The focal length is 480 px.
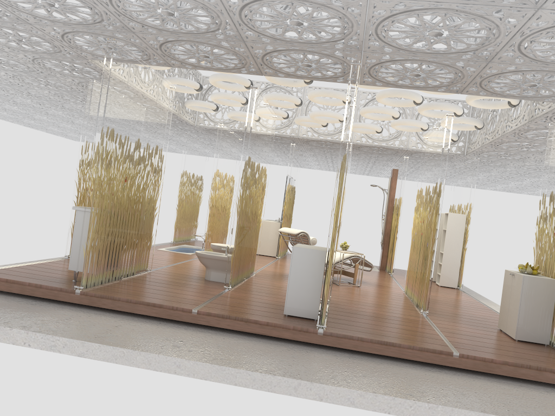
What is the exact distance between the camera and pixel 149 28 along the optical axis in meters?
5.02

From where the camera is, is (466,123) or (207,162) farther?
(207,162)

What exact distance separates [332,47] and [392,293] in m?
4.32

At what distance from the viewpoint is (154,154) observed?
247 inches

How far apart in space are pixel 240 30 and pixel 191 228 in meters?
8.09

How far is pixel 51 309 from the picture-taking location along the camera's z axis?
4.69m

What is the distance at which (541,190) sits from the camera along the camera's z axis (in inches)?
236

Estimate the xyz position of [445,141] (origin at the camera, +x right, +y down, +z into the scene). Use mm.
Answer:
(2232, -881, 6375)

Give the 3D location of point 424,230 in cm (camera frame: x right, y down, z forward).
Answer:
(205, 31, 669)

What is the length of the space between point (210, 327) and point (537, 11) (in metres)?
3.91

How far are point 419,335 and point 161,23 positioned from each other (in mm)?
4104

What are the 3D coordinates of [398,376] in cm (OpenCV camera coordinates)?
(101, 141, 402)

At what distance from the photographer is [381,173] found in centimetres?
1657

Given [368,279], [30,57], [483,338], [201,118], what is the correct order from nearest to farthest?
[483,338] → [30,57] → [368,279] → [201,118]

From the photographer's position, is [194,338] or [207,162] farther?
[207,162]

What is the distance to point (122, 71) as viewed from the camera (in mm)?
5162

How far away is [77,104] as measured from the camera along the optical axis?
34.2 ft

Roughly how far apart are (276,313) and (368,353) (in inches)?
40.7

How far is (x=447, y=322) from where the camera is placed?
5.86 meters

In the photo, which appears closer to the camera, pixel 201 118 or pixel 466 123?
pixel 466 123

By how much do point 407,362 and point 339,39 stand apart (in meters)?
3.13

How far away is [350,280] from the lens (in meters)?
8.67

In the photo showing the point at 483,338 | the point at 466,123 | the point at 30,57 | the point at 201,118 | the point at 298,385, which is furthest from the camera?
the point at 201,118
